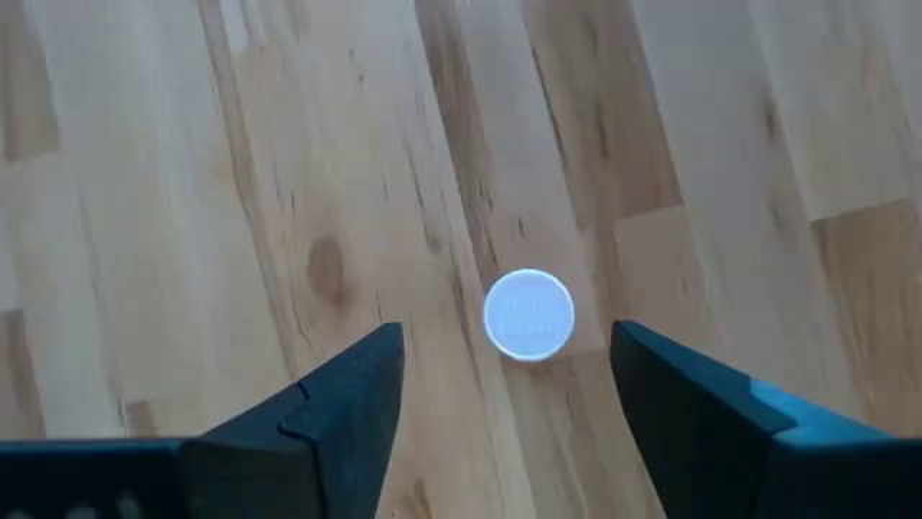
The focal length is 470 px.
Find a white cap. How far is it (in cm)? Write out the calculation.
Pixel: (529, 302)
Edges: (497, 282), (561, 346)
Size in the image = √((561 - 497)² + (346 - 282)²) = 91 px
Actual size ≈ 2.6 cm
Depth = focal length × actual size / size in the image = 470 × 2.6 / 91 = 13.4 cm
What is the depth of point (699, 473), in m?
0.074
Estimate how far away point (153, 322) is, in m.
0.212
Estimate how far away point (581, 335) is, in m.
0.190
